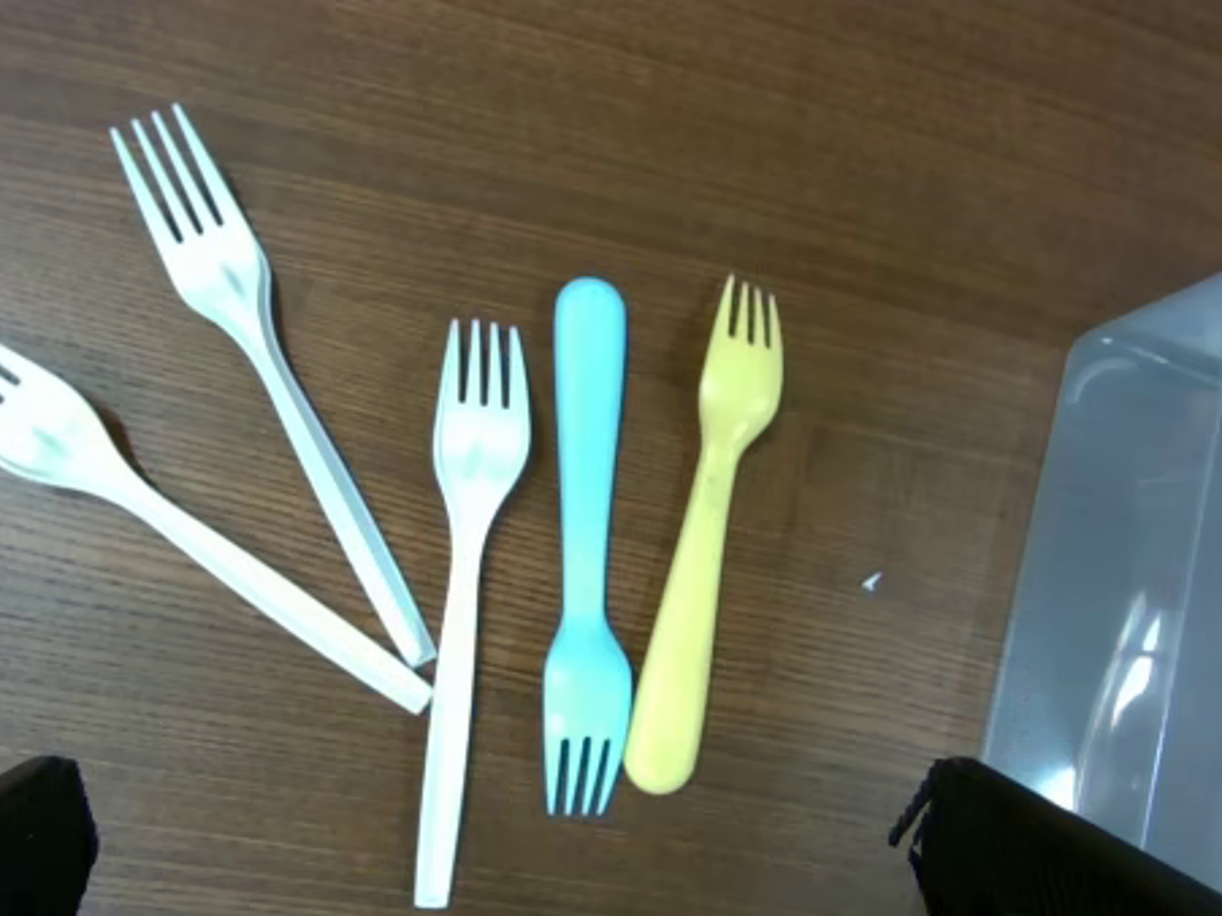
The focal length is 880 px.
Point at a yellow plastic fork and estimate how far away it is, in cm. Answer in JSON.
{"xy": [741, 369], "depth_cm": 26.6}
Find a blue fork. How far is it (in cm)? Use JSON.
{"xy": [583, 662], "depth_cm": 24.9}
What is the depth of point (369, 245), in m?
0.27
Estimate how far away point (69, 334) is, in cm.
24.9
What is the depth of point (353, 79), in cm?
27.5
